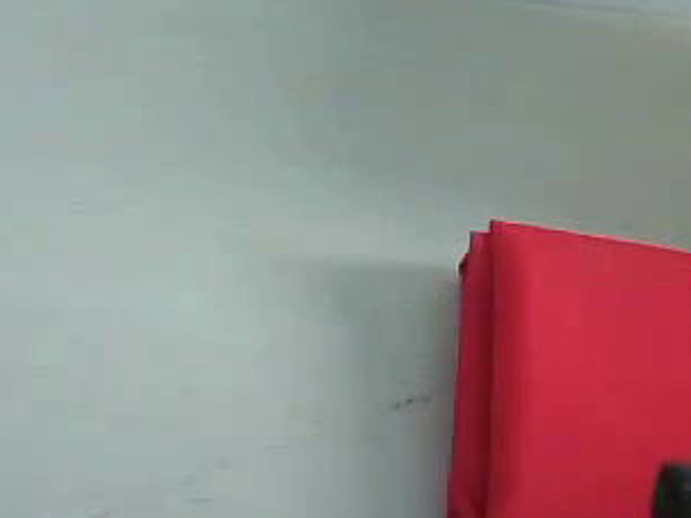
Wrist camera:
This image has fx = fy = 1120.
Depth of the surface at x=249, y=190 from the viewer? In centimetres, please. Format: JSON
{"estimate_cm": 48.7}

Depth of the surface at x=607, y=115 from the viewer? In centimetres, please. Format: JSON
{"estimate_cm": 56.4}

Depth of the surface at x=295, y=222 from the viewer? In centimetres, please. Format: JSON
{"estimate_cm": 47.1}

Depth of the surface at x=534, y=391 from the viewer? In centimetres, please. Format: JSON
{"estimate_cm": 34.5}

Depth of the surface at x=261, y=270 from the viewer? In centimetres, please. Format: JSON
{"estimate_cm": 44.3}

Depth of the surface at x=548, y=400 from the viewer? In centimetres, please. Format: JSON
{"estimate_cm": 34.4}

